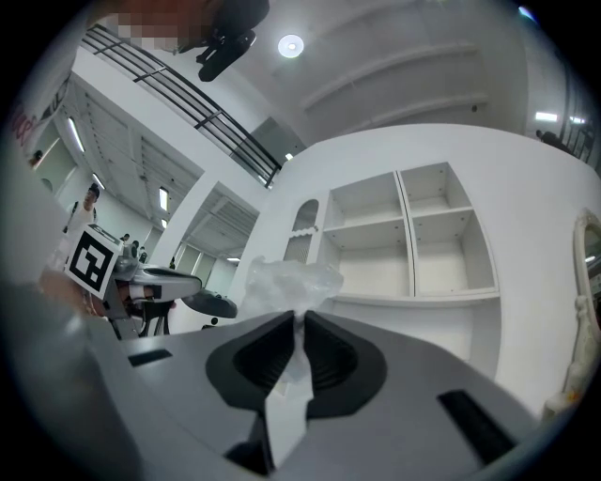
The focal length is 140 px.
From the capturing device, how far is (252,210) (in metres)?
2.144

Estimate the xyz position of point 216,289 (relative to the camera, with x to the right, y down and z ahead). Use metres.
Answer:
(-3.354, 1.877, 4.817)

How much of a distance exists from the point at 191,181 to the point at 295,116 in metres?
3.165

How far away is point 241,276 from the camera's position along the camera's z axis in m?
1.547

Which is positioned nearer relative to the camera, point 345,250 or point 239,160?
point 345,250

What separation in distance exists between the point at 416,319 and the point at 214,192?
109.02 inches

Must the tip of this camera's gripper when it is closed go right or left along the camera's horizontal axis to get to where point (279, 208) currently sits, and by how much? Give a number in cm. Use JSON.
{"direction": "left", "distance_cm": 29.8}

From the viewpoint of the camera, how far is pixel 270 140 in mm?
3393

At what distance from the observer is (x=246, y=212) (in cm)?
220.4

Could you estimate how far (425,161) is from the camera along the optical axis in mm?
780

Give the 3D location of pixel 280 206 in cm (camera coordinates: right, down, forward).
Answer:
(-29.5, -45.7, 178.6)

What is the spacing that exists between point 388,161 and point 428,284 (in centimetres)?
103.4

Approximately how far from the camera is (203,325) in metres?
0.744

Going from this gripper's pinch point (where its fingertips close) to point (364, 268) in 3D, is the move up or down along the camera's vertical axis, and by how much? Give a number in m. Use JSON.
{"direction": "down", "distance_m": 0.098}

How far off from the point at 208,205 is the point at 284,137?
2.748 meters

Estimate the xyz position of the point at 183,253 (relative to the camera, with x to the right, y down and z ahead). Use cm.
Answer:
(-463.8, 45.7, 451.6)

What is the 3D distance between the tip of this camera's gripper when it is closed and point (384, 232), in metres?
0.647

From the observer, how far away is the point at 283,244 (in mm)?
881

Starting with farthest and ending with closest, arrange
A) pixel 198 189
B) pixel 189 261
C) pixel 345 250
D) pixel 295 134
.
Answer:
pixel 189 261, pixel 295 134, pixel 198 189, pixel 345 250

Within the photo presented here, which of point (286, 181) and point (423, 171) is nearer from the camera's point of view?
point (423, 171)

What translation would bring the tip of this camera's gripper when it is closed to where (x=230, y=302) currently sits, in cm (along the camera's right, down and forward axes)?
(-56.5, 43.3, 88.5)

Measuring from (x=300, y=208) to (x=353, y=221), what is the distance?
15.21 inches

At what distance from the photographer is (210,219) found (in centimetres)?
298.9

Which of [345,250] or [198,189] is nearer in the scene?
[345,250]

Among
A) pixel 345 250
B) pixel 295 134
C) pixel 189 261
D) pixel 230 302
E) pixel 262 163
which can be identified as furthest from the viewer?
pixel 189 261

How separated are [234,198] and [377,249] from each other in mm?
1994

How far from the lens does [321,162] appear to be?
172.6 cm
